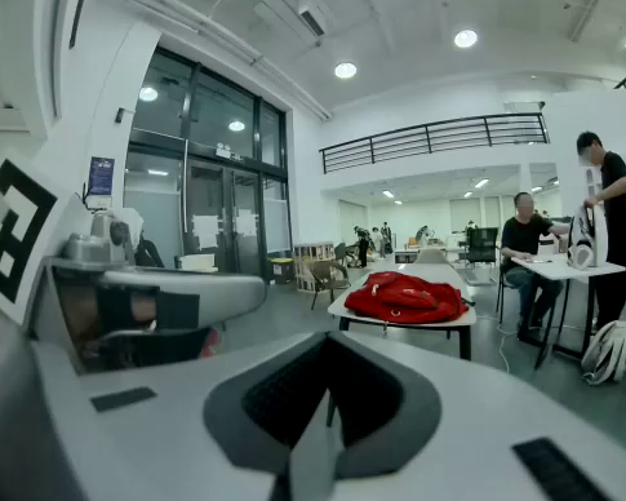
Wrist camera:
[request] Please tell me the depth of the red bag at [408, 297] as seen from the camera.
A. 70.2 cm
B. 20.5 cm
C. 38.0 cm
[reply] A
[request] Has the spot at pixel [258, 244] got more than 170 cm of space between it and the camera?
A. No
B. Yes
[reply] B
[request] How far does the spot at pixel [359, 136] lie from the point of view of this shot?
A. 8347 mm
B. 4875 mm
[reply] B
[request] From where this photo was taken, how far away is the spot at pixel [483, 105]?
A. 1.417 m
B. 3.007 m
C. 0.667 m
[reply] B
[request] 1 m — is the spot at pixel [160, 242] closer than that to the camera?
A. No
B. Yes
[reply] A
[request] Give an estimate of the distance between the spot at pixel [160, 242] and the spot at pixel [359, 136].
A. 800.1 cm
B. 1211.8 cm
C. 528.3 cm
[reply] C
